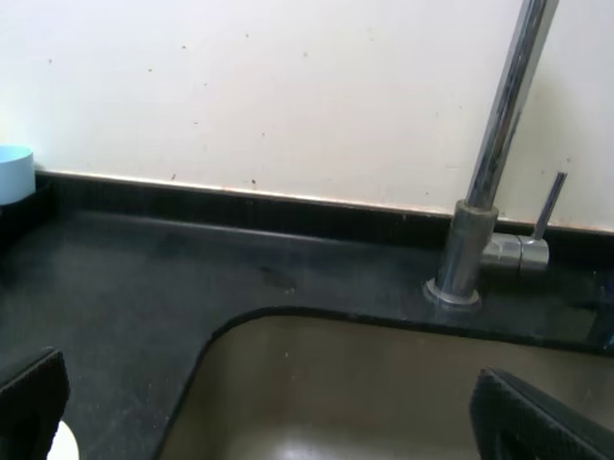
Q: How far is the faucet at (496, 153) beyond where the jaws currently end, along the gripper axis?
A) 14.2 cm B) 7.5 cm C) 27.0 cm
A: C
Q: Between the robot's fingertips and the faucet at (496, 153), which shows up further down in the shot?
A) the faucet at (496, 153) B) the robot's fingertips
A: B
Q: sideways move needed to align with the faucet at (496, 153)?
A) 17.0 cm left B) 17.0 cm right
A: B
